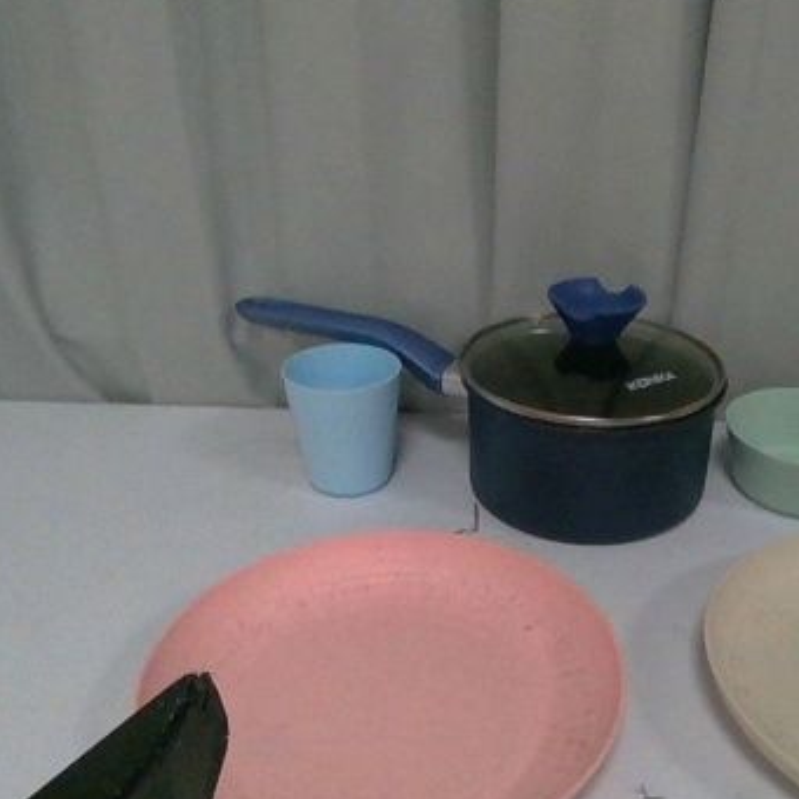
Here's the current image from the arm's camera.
Can you tell how far the pink plate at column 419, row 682 is from the camera? Report lengths in inches.
Answer:
18 inches.
Which way is the pink plate, left or right of the gripper jaws?
Answer:
Left.
